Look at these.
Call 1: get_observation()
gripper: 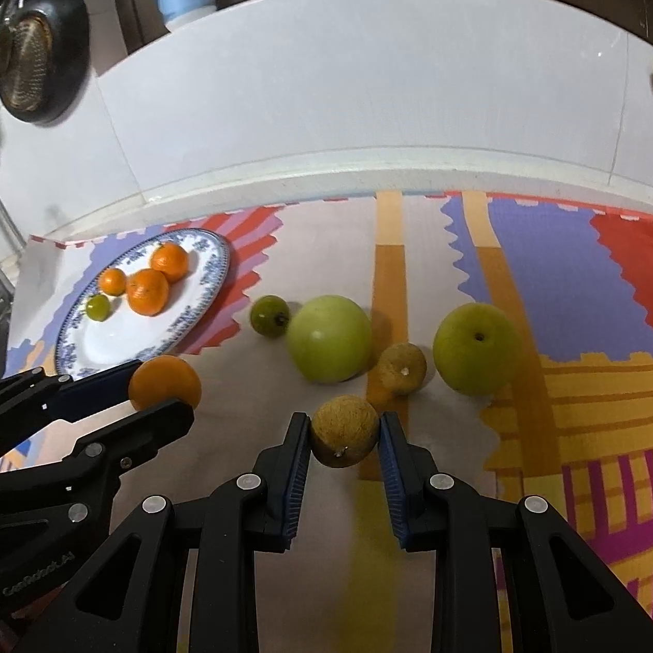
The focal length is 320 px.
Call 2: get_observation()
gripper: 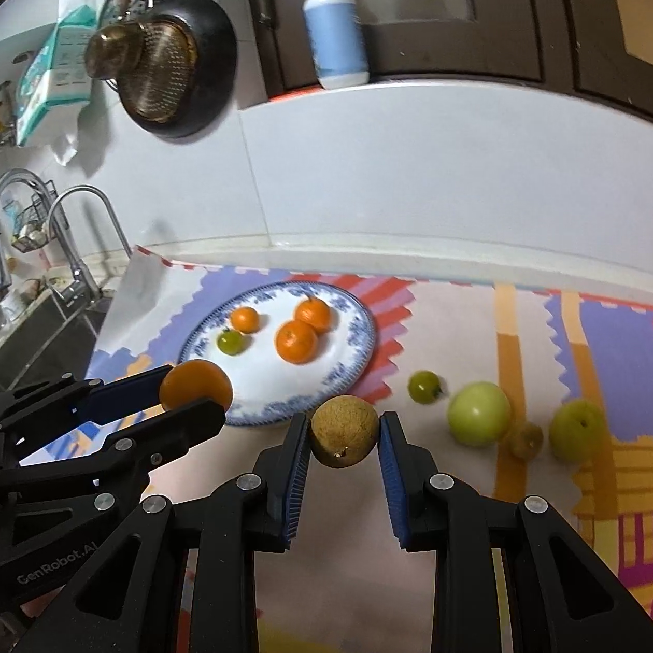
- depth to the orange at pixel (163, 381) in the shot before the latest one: 12.7 centimeters
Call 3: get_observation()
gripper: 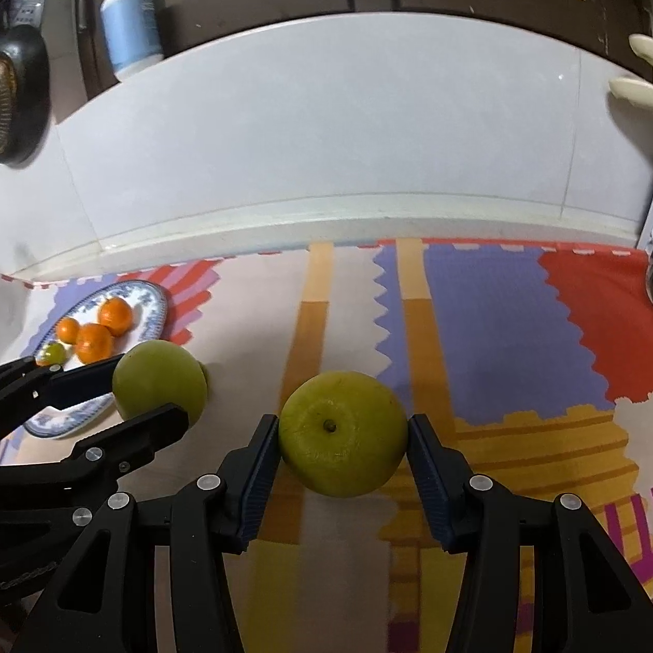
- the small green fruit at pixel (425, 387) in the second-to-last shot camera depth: 25.1 centimeters
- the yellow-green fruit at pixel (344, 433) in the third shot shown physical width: 4.6 centimeters
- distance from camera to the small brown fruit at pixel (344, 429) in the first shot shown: 10.8 centimeters
